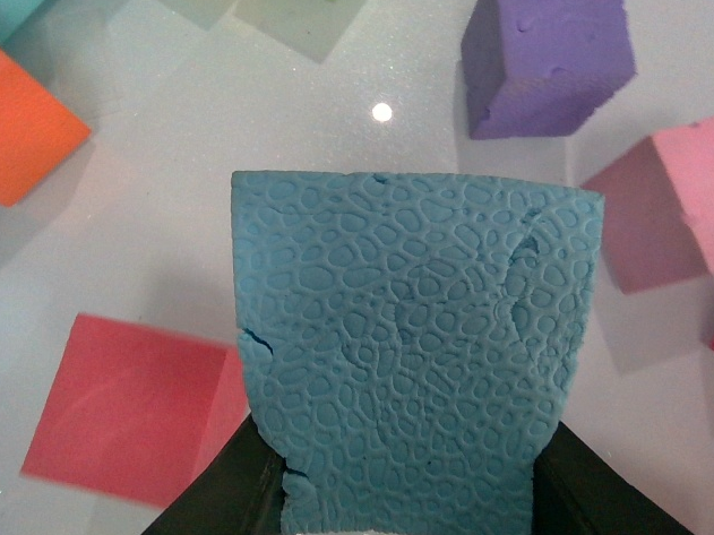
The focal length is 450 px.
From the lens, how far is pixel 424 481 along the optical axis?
0.235ft

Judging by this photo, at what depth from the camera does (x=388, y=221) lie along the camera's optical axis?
68 mm

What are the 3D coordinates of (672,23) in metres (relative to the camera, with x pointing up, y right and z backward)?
(0.126, 0.163, -0.231)

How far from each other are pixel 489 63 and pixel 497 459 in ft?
0.569

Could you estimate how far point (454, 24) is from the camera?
0.772 ft

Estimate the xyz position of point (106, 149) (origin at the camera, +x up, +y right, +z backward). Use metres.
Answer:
(0.058, -0.122, -0.220)

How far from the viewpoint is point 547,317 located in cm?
6.8

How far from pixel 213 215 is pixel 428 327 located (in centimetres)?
17.2

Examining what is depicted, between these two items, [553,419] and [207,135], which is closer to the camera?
[553,419]

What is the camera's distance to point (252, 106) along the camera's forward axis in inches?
8.88

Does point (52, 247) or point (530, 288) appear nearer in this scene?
point (530, 288)

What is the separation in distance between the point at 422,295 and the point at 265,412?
3.1cm

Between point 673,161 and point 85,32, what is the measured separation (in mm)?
277

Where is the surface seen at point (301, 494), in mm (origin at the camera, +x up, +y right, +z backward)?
(-37, -9, -72)

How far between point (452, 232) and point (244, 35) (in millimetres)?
212

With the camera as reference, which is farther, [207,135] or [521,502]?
[207,135]

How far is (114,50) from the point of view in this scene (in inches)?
8.97

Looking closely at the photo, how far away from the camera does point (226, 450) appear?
0.071m

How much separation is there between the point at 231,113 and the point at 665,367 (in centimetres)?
24.2

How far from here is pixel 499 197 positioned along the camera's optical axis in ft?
0.223

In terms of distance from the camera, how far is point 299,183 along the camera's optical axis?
6.9 cm
